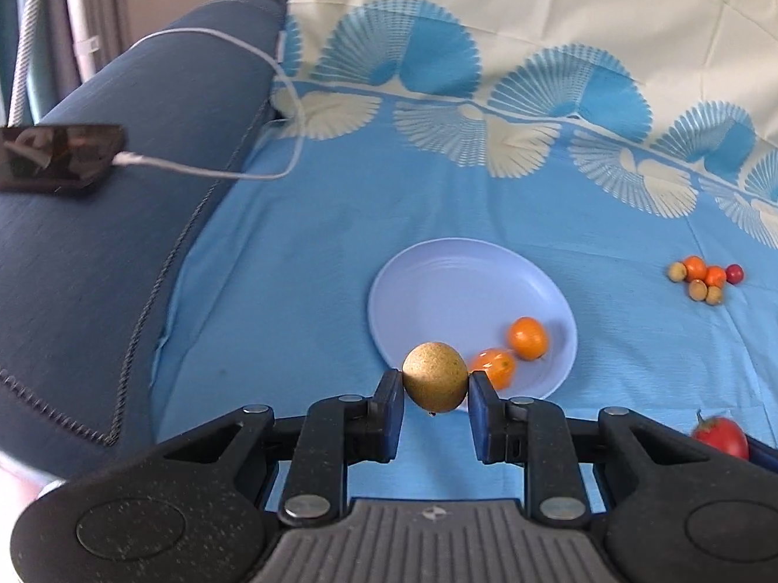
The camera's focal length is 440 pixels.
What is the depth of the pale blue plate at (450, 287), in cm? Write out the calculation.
Real size ≈ 19.8 cm
Opposite edges: (370, 285), (578, 341)
Size in pixels = √((578 - 370)² + (341 - 285)²) = 215 px
Distance = focal length · real size / size in pixels = 440 · 19.8 / 215 = 40.5 cm
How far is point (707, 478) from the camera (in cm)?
6.0
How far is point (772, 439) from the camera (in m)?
0.362
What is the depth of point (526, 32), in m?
0.577
